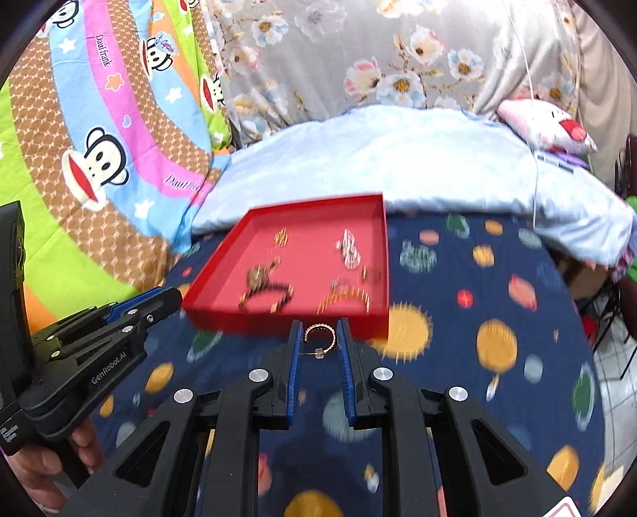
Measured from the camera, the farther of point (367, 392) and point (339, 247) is point (339, 247).
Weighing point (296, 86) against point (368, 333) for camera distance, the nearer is point (368, 333).
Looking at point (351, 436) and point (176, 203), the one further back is point (176, 203).
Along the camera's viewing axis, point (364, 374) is 0.08 m out.
